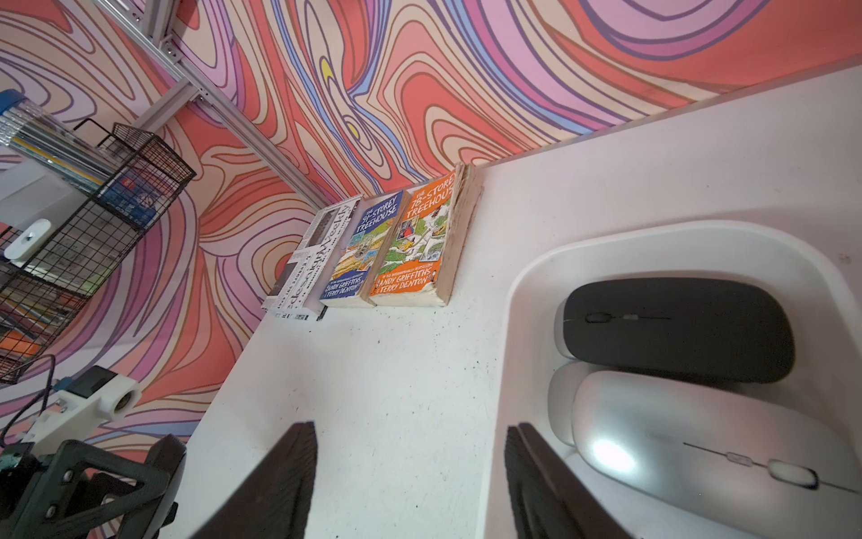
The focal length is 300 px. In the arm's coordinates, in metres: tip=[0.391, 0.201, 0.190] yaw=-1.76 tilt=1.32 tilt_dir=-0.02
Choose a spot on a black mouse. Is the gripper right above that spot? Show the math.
Black mouse: pixel (689, 328)
Spot straight below the gripper: (568, 527)
Gap right in the image ≈ 0.109 m
Gap up in the image ≈ 0.073 m
Image right, in the arm's axes = (cos(yaw), sin(yaw)) = (cos(-1.76), sin(-1.76)) = (-0.188, -0.982)
Image up, in the arm's axes = (-sin(yaw), cos(yaw)) = (0.982, -0.188)
Move = gap right × image right + gap up × image up = 0.109 × (-0.188, -0.982) + 0.073 × (0.982, -0.188) = (0.051, -0.121) m
New position = tip + move = (0.391, 0.201) + (0.051, -0.121) = (0.442, 0.080) m
Distance to move = √(0.051² + (-0.121)²) = 0.131 m
Lined up (within 0.02 m)? 0.131 ≥ 0.02, so no
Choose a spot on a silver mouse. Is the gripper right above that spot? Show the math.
Silver mouse: pixel (728, 455)
Spot straight below the gripper: (568, 527)
Gap right in the image ≈ 0.092 m
Gap up in the image ≈ 0.014 m
Image right, in the arm's axes = (cos(yaw), sin(yaw)) = (cos(-1.76), sin(-1.76)) = (-0.188, -0.982)
Image up, in the arm's axes = (-sin(yaw), cos(yaw)) = (0.982, -0.188)
Move = gap right × image right + gap up × image up = 0.092 × (-0.188, -0.982) + 0.014 × (0.982, -0.188) = (-0.004, -0.093) m
New position = tip + move = (0.391, 0.201) + (-0.004, -0.093) = (0.387, 0.108) m
Distance to move = √((-0.004)² + (-0.093)²) = 0.093 m
Lined up (within 0.02 m)? 0.093 ≥ 0.02, so no
